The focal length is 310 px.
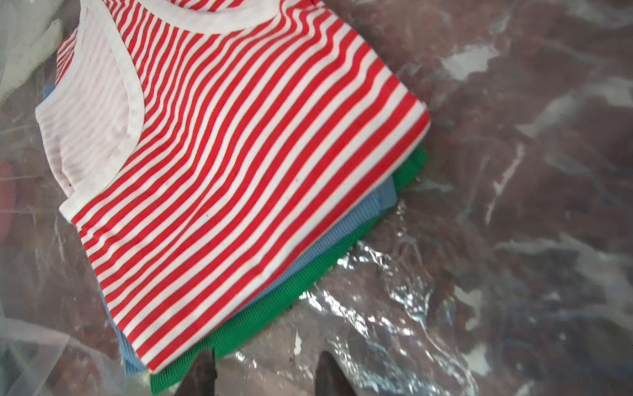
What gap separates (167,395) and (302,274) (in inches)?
5.55

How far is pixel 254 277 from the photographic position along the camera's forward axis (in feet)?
0.50

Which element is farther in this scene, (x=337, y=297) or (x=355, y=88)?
(x=337, y=297)

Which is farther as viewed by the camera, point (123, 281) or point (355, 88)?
point (123, 281)

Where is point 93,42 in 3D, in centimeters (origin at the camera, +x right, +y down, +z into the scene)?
(-17.2, -11.3, 20.7)

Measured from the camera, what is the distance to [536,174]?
146 millimetres

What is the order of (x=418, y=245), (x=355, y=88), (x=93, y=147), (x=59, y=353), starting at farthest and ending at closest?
(x=59, y=353) > (x=93, y=147) > (x=418, y=245) > (x=355, y=88)

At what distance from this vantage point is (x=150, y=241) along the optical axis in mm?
169

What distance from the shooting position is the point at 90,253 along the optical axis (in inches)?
6.89

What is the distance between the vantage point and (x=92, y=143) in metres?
0.19

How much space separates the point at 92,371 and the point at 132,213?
16.1cm

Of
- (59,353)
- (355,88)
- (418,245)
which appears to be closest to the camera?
(355,88)

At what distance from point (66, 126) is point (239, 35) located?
6.23 inches

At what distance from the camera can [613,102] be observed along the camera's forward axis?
140 mm

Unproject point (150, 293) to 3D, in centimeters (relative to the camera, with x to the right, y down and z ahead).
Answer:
(-9.4, 5.0, 16.1)

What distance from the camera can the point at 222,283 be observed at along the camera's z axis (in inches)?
6.16

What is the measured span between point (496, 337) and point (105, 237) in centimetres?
20.8

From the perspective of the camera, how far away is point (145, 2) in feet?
0.61

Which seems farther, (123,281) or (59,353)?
(59,353)

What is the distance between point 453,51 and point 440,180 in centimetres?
5.8

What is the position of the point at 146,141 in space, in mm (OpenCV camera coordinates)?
(-112, -35, 184)

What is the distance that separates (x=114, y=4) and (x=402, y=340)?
27.2 cm

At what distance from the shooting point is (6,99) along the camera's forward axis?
12.74 inches
